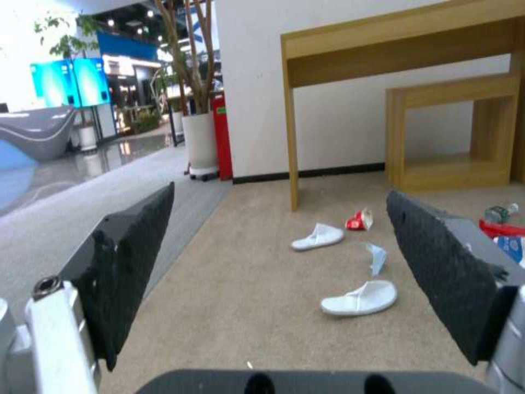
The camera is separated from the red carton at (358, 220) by 4 ft.
